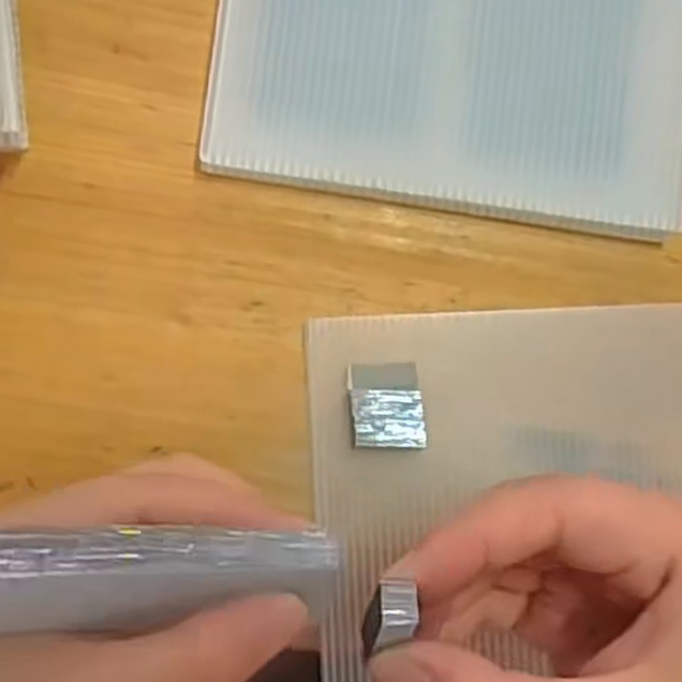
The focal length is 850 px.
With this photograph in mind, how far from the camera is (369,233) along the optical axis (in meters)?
0.282

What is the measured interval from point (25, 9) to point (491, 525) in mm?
218

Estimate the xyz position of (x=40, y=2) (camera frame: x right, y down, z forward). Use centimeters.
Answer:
(-9.7, -10.9, 27.5)

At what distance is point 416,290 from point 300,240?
0.041m

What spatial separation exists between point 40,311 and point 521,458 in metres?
0.161

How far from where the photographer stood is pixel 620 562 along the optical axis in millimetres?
183

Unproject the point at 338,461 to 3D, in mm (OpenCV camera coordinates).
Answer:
(-1, 38, 270)

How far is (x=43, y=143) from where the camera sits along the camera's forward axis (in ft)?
0.895

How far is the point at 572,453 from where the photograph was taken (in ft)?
0.919

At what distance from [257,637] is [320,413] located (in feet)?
0.315

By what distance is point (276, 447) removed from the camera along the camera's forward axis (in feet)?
0.893

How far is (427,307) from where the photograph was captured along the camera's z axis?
0.281m

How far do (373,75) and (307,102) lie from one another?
0.024 metres

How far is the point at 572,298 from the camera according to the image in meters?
0.286

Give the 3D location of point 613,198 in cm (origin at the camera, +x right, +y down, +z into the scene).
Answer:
(9.0, -4.7, 28.4)

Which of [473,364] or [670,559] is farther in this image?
[473,364]

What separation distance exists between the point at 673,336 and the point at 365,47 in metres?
0.139

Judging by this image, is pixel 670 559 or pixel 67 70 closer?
pixel 670 559

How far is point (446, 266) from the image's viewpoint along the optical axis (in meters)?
0.284

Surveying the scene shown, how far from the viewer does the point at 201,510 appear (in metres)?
0.194
